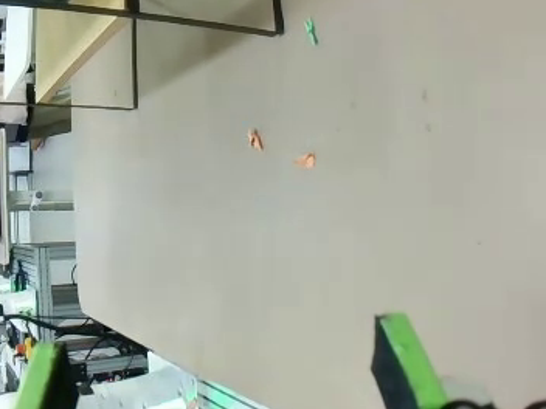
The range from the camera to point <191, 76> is 690 millimeters.
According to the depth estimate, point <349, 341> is 463 millimeters from the camera.
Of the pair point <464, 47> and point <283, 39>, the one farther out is point <283, 39>.
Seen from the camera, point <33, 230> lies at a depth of 2862 millimeters.
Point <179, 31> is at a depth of 713 millimeters.
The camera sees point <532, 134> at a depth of 315 millimeters.
